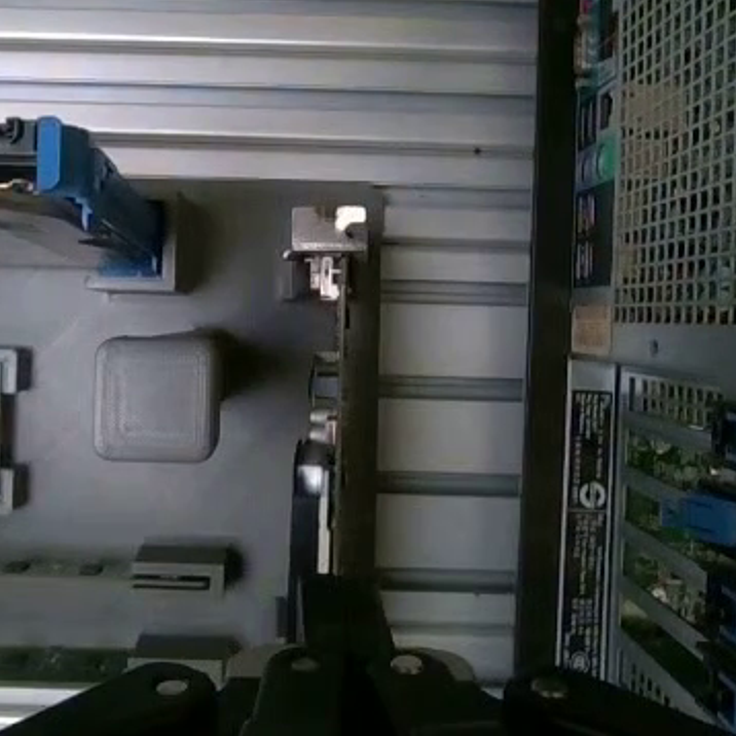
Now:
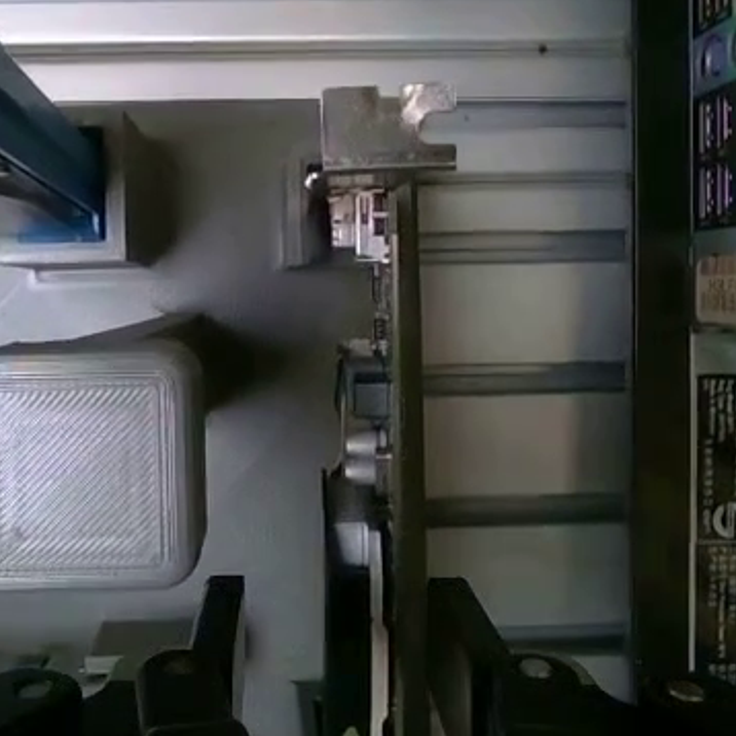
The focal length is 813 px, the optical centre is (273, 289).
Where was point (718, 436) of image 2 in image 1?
[585, 435]
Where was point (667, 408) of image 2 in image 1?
[552, 413]
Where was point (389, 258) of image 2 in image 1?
[339, 299]
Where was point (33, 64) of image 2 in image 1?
[116, 147]
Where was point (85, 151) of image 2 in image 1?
[150, 215]
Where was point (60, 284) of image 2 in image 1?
[125, 304]
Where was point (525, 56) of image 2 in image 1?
[464, 155]
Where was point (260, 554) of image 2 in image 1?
[254, 502]
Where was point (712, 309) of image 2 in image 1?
[579, 343]
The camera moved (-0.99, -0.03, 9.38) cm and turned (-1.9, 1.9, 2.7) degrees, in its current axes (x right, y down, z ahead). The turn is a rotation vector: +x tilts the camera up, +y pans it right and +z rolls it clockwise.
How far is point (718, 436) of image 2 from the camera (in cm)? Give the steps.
Same point in image 1: (585, 435)
Lens distortion: small
With the camera's turn undone = (585, 435) rotated by (1.9, -1.9, -2.7) degrees = (559, 392)
Shift in x = 559 - 718 = -159 px
Pixels from centre = 559 - 273 = 286 px
Depth = (focal length · move right - pixels from centre · move ahead) / shift = (813 · (-0.99) - 286 · 9.38) / (-159) = (-804.87 - 2682.68) / (-159) = -3487.55 / (-159) = 21.9 cm
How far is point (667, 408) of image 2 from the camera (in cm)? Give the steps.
Same point in image 1: (552, 413)
Lens distortion: small
With the camera's turn undone = (552, 413) rotated by (1.9, -1.9, -2.7) degrees = (526, 372)
Shift in x = 526 - 667 = -141 px
Pixels from centre = 526 - 273 = 253 px
Depth = (focal length · move right - pixels from centre · move ahead) / shift = (813 · (-0.99) - 253 · 9.38) / (-141) = (-804.87 - 2373.14) / (-141) = -3178.01 / (-141) = 22.5 cm
